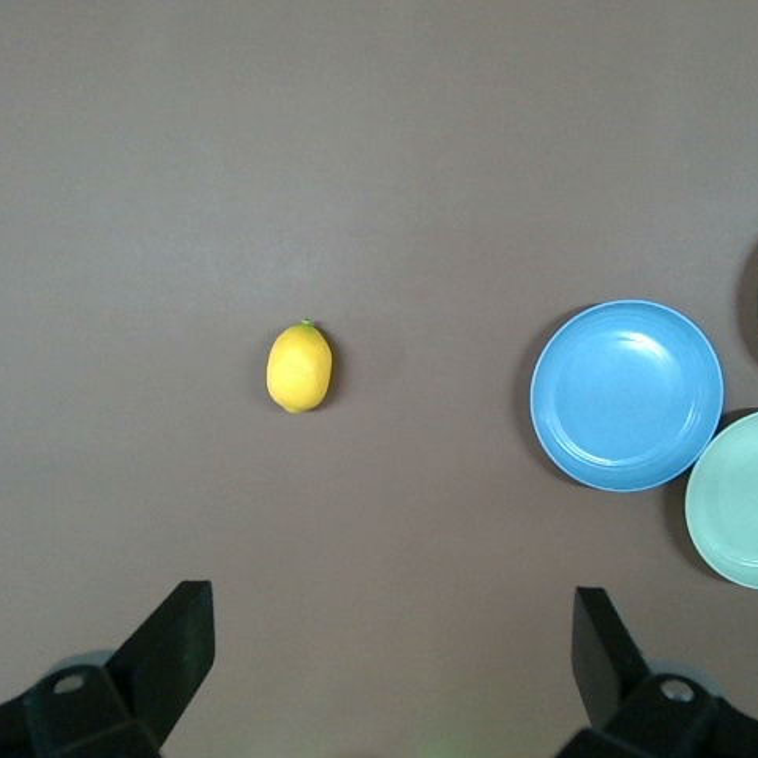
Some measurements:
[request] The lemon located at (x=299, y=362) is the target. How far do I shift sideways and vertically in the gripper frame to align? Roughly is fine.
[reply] left 12 cm; up 5 cm
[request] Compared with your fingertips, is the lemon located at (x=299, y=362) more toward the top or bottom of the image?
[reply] top
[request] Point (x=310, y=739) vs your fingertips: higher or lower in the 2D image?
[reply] lower
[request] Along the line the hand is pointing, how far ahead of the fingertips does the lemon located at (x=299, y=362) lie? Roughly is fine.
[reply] 43 cm
